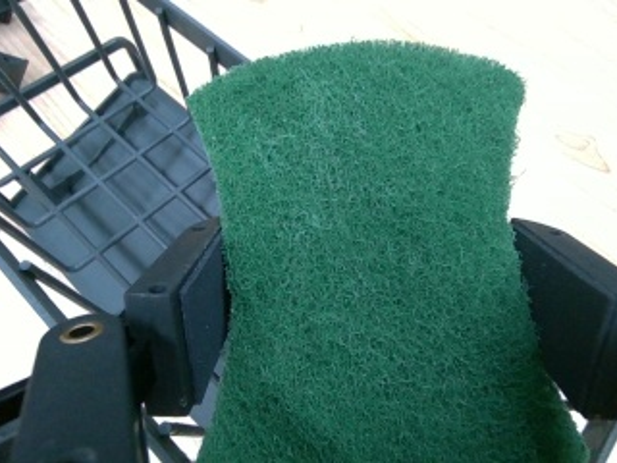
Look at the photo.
Where in the image do you see the basket floor, and how far from the camera (in centimetres)?

(110, 174), 18 centimetres

